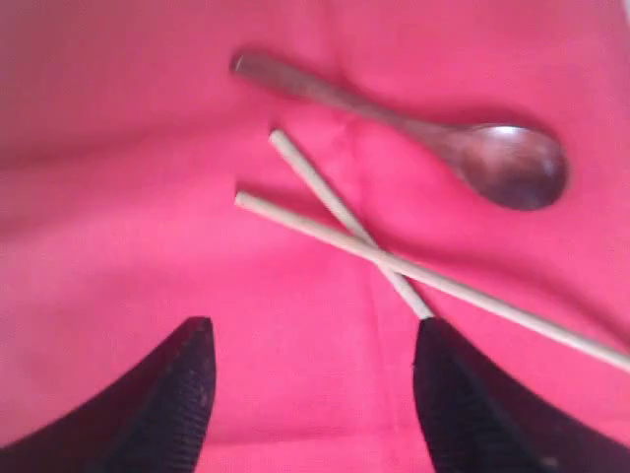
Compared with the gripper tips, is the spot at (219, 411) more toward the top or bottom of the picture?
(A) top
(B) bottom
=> (B)
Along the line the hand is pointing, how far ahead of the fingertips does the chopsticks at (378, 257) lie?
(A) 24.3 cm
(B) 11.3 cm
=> (B)
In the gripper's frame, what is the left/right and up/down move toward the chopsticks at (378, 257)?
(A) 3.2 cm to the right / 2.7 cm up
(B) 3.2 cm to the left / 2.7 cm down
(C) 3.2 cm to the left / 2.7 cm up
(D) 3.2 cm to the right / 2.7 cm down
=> (D)
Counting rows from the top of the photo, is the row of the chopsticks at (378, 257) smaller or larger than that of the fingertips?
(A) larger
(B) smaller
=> (B)
